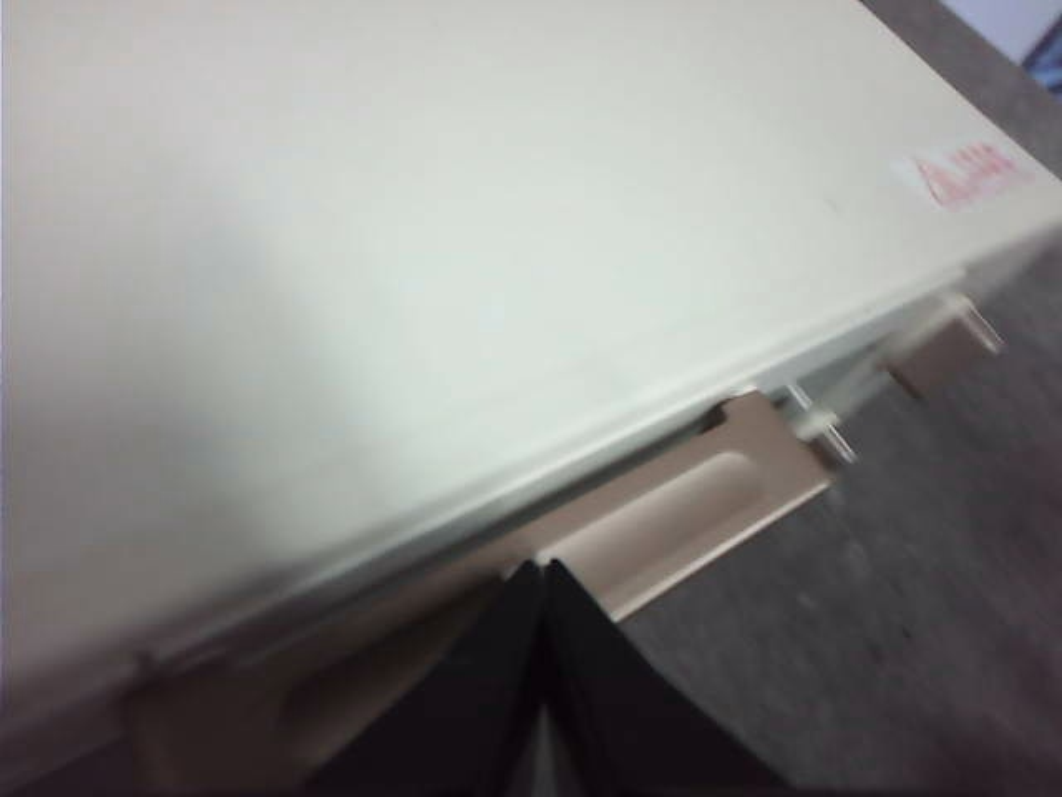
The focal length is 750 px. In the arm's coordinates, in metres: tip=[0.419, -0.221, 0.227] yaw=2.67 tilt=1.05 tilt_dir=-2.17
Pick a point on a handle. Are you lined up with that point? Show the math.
Handle: pixel (679, 515)
Spot straight below the gripper: (549, 580)
Error right in the picture ≈ 0.026 m
Error up in the picture ≈ 0.018 m
Picture right, in the arm's axes = (cos(yaw), sin(yaw)) = (cos(2.67), sin(2.67)) = (-0.891, 0.454)
Picture up, in the arm's axes = (-sin(yaw), cos(yaw)) = (-0.454, -0.891)
Move = error right × picture right + error up × picture up = 0.026 × (-0.891, 0.454) + 0.018 × (-0.454, -0.891) = (-0.031, -0.004) m
Target = tip + move = (0.419, -0.221) + (-0.031, -0.004) = (0.388, -0.225) m
Distance to move = √((-0.031)² + (-0.004)²) = 0.031 m
Lined up (within 0.02 m)? 0.031 ≥ 0.02, so no
